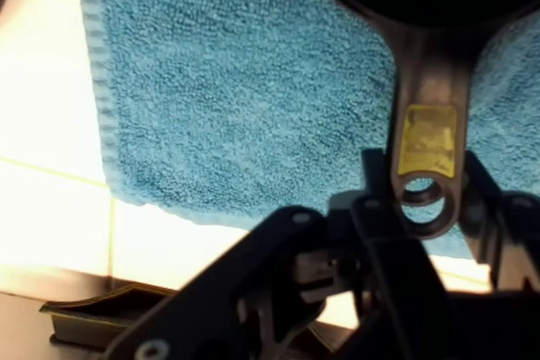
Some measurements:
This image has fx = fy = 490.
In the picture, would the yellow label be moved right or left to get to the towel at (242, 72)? left
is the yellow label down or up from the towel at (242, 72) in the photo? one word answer down
